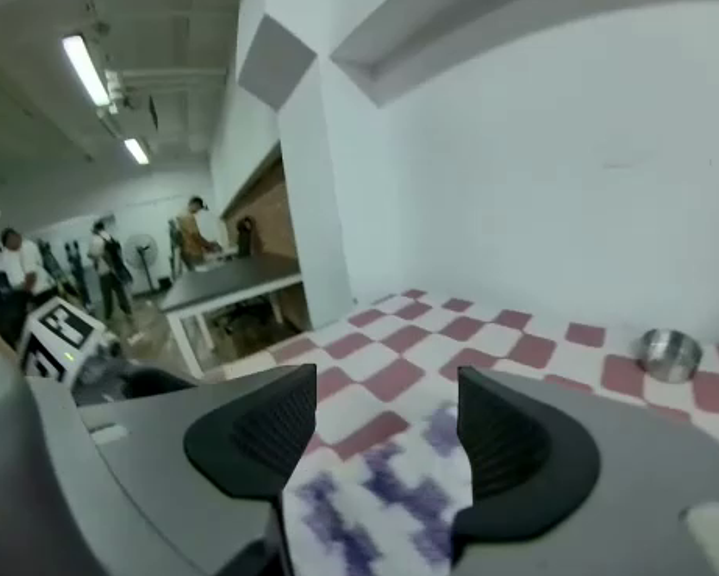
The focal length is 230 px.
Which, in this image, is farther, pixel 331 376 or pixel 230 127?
pixel 230 127

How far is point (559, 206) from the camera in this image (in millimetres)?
332

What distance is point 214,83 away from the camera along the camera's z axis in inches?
76.65

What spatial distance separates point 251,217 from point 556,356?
9.254ft

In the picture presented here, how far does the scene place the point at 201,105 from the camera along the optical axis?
8.218ft

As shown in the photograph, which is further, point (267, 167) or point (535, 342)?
point (267, 167)

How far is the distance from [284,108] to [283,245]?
1198mm

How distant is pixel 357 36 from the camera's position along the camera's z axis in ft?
1.316

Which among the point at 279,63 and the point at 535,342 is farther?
the point at 279,63

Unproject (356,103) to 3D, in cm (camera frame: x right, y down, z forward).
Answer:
(-2.1, -53.5, 56.5)

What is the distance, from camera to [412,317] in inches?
20.16

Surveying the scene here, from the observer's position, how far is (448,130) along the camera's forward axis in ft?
1.499

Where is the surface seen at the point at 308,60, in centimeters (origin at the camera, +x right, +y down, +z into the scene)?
(-17.2, -65.7, 50.0)

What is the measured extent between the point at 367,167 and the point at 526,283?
525mm

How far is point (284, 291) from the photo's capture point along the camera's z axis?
219.6cm

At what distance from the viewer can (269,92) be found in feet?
2.284

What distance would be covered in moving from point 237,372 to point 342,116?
2.195ft
